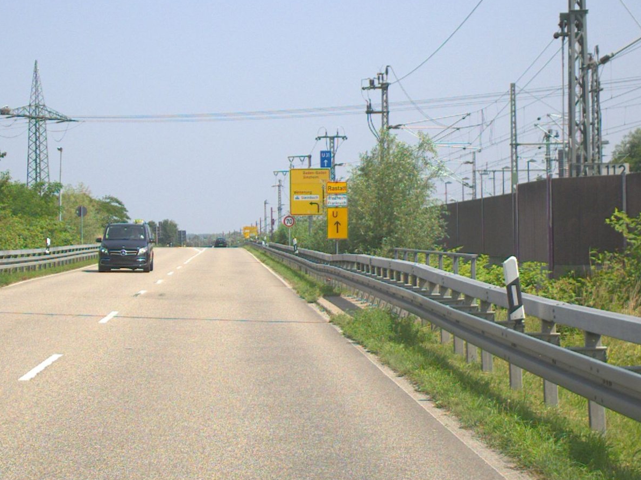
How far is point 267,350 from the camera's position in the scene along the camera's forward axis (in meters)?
24.3

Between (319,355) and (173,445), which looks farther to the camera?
(319,355)

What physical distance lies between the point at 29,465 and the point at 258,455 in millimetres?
1623

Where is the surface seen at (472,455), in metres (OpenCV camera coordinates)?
(1.06, 1.50, 12.92)

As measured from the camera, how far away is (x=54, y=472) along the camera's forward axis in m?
11.8

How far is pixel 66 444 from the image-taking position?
1340 cm

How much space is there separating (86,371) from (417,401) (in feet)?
15.9

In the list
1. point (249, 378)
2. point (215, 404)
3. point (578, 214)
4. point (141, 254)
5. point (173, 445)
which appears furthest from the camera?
point (141, 254)

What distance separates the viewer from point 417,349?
22.4m

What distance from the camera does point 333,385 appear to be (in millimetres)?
18738

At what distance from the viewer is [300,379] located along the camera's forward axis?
19564mm

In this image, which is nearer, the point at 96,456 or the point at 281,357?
the point at 96,456

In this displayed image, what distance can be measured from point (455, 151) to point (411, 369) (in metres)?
46.5

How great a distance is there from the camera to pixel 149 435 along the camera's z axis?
14.0m

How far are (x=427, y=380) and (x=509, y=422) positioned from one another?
4.75 m

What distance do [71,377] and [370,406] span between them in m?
4.32

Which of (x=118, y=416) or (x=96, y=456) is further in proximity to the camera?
(x=118, y=416)

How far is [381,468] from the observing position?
1221 centimetres

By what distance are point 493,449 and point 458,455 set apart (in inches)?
18.1

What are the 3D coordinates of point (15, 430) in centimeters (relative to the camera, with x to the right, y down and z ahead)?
(-238, 147, 1427)

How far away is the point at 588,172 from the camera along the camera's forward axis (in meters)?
50.2

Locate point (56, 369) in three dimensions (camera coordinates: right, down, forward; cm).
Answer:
(-293, 143, 2037)

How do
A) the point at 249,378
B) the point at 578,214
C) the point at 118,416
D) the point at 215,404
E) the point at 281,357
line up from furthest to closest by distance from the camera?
1. the point at 578,214
2. the point at 281,357
3. the point at 249,378
4. the point at 215,404
5. the point at 118,416
